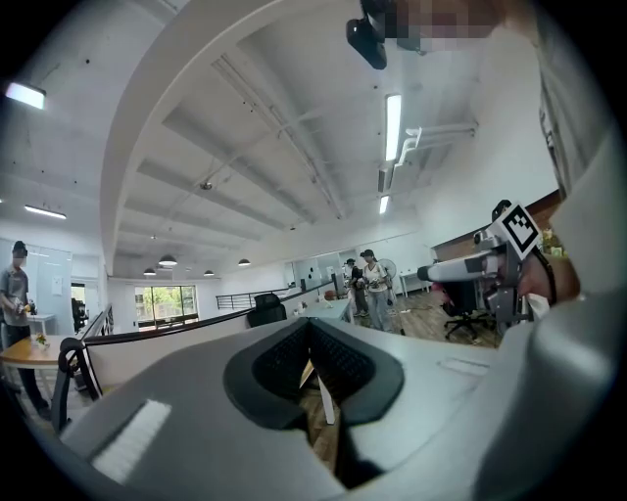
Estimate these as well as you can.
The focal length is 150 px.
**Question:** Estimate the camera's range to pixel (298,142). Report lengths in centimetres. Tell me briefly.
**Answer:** Pixel (298,142) is at a depth of 215 centimetres.

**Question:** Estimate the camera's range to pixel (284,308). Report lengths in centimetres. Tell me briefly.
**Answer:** Pixel (284,308) is at a depth of 177 centimetres.

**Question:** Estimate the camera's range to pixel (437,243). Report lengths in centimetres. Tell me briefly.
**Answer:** Pixel (437,243) is at a depth of 419 centimetres.

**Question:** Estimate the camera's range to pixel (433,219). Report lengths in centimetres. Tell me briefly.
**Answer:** Pixel (433,219) is at a depth of 407 centimetres.

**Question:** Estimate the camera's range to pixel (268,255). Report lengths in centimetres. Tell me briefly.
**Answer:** Pixel (268,255) is at a depth of 654 centimetres.

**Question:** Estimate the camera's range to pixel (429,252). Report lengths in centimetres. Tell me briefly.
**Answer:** Pixel (429,252) is at a depth of 479 centimetres.

